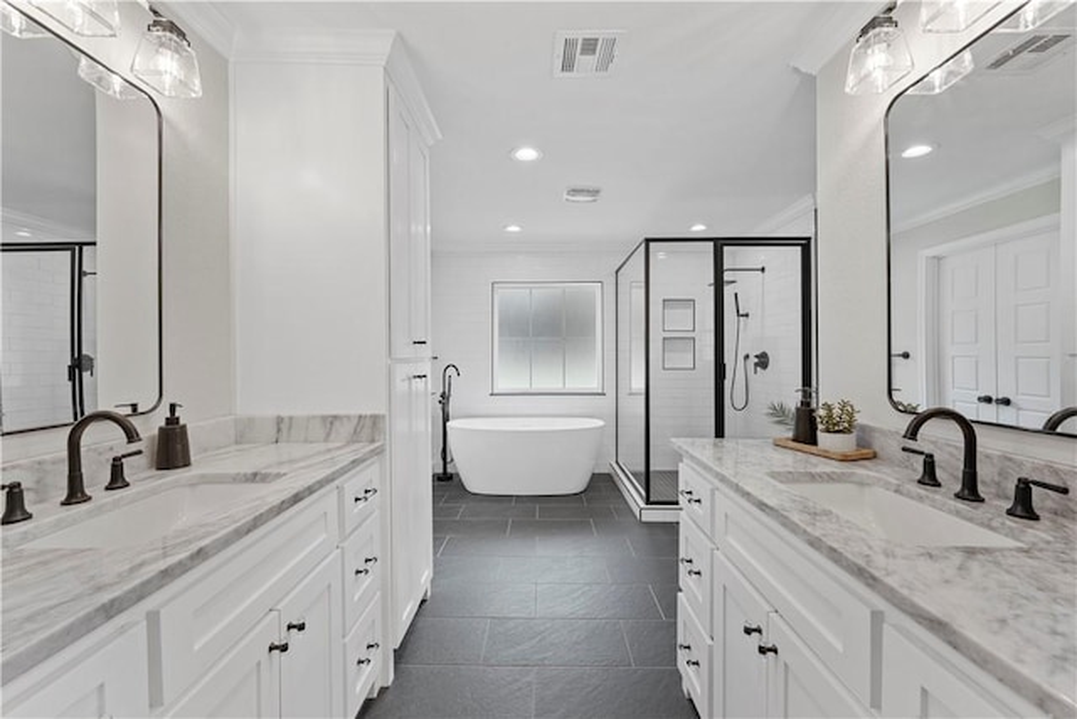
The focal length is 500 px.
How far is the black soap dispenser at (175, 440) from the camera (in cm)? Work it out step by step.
Edge pixels: (172, 402), (172, 470)
Physical size ≈ 19.9 cm
Apparent size = 470 - 402 = 68 px
Depth = focal length · physical size / apparent size = 500 · 19.9 / 68 = 146.3 cm
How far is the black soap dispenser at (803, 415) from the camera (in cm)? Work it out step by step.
Edge pixels: (804, 386), (804, 444)
Physical size ≈ 21.2 cm
Apparent size = 444 - 386 = 58 px
Depth = focal length · physical size / apparent size = 500 · 21.2 / 58 = 182.8 cm
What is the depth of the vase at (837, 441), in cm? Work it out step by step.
Edge pixels: (817, 441), (857, 442)
Physical size ≈ 13.0 cm
Apparent size = √((857 - 817)² + (442 - 441)²) = 40 px
Depth = focal length · physical size / apparent size = 500 · 13.0 / 40 = 162.5 cm
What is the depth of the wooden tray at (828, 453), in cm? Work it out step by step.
Edge pixels: (773, 444), (876, 457)
Physical size ≈ 33.6 cm
Apparent size = √((876 - 773)² + (457 - 444)²) = 104 px
Depth = focal length · physical size / apparent size = 500 · 33.6 / 104 = 161.5 cm
